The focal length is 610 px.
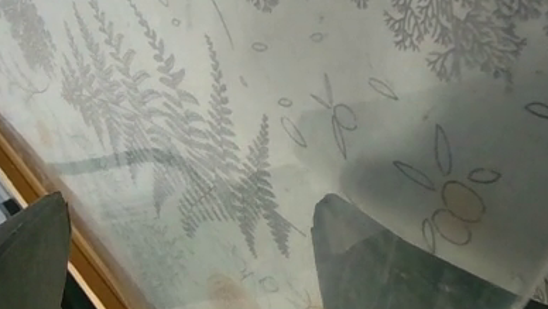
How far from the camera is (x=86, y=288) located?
1.173 ft

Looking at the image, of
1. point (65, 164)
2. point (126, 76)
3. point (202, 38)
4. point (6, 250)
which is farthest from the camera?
point (65, 164)

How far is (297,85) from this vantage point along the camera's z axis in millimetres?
151

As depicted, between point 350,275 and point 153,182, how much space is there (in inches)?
5.78

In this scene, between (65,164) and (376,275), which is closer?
(376,275)

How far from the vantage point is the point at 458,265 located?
0.138m

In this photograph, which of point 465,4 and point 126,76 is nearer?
point 465,4

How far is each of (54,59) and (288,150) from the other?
15.8 centimetres

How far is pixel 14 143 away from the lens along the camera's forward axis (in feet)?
1.332

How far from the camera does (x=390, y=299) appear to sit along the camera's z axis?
0.094 m

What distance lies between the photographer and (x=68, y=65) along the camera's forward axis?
0.865ft

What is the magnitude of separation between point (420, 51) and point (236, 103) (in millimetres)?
68

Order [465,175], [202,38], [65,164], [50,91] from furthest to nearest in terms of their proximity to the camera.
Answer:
[65,164] > [50,91] > [202,38] > [465,175]

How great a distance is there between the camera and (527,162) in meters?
0.113

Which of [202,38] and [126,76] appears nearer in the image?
[202,38]

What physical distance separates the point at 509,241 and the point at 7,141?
37.2 centimetres

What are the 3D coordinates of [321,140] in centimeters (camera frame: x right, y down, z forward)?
(1.1, -0.4, 15.4)

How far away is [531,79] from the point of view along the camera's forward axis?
0.346ft

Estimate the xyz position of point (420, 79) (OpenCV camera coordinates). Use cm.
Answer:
(2.8, -1.5, 12.2)

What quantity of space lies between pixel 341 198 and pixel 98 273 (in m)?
0.248

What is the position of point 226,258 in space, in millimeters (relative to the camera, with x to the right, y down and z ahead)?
(-18, 38, 226)

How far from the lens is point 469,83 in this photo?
11.5 cm

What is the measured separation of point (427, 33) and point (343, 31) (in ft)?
0.067
